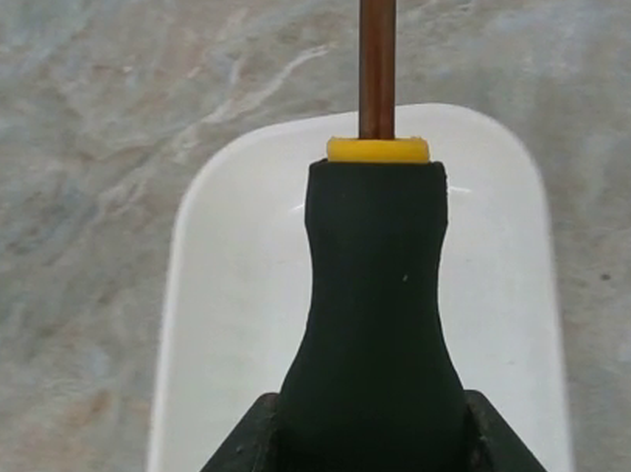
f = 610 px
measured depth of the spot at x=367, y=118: 8.3 cm
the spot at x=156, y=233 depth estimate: 37.0 cm
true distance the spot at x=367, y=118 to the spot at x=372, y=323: 2.8 cm
